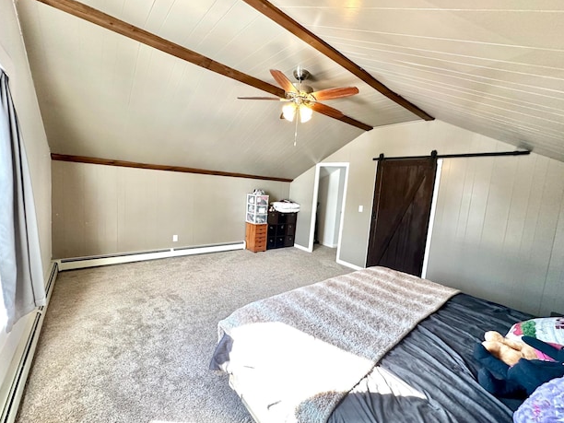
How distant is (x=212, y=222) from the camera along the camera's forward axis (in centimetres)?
516

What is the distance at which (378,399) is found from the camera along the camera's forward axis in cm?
102

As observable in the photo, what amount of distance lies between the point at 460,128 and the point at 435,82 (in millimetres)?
1969

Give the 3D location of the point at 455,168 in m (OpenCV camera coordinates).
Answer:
(2.52, -0.63, 3.43)

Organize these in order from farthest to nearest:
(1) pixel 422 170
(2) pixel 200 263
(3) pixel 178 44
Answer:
(2) pixel 200 263 > (1) pixel 422 170 > (3) pixel 178 44

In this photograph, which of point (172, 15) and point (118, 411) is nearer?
point (118, 411)

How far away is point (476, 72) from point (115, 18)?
271 cm

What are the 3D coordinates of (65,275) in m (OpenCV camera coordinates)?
(-3.12, 0.92, 3.49)

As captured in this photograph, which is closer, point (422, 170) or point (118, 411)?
point (118, 411)

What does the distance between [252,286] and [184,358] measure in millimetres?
1574

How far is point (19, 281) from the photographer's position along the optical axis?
159cm

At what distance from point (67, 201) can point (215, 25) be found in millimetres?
3522

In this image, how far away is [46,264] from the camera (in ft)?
9.90

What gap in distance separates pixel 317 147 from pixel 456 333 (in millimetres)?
3877

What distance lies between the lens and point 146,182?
171 inches

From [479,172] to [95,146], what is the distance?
546cm

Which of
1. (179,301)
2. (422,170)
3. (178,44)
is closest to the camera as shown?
(178,44)

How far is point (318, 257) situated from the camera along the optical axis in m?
5.29

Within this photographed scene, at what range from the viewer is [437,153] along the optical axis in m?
3.60

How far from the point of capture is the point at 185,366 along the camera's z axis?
76.6 inches

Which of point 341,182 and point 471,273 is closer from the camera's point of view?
point 471,273

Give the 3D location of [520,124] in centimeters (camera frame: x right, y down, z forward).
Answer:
(209, -76, 207)

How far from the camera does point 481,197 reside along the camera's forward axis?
125 inches
